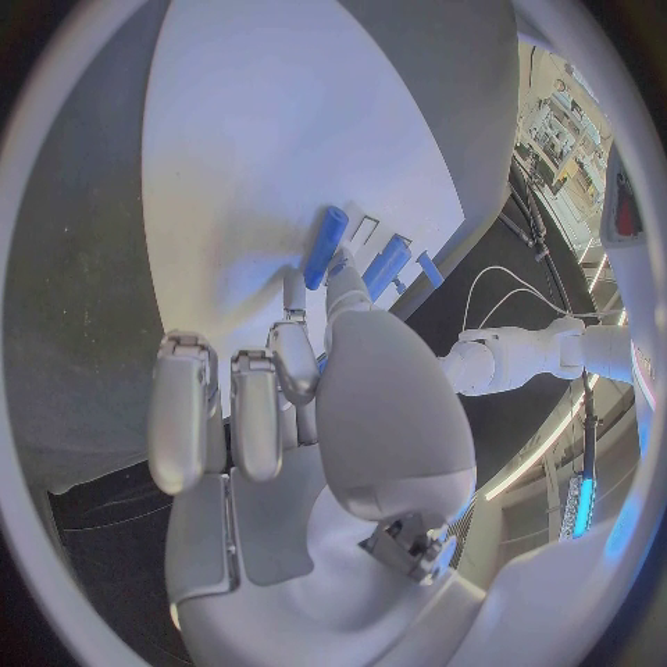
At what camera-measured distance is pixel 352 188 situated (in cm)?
10.0

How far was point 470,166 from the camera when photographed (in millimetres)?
145

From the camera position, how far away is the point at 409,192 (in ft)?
0.42

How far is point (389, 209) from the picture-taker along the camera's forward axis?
0.13m

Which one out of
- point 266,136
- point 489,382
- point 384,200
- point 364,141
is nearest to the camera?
point 266,136

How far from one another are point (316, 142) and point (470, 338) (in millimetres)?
421

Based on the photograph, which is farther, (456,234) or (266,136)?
(456,234)

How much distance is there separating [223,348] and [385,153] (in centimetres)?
16.4

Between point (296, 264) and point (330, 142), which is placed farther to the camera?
point (296, 264)

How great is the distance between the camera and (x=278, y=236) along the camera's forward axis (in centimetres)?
9.9

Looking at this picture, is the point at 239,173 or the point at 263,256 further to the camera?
the point at 263,256

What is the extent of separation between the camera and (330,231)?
10.2 cm

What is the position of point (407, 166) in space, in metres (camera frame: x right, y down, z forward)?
(0.058, -0.096, 0.106)

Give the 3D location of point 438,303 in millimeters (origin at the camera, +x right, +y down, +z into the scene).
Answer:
(441, -92, 659)

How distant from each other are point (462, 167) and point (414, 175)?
0.297ft

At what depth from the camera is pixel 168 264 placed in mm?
67

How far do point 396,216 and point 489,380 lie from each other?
332 millimetres

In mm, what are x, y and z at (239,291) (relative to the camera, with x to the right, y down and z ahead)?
(-55, -21, 111)

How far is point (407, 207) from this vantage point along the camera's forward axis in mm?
145

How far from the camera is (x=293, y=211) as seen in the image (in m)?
0.09

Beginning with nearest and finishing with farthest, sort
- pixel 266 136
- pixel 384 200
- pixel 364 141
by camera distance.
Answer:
pixel 266 136
pixel 364 141
pixel 384 200

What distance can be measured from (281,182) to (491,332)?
44.4cm

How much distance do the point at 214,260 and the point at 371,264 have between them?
0.12m
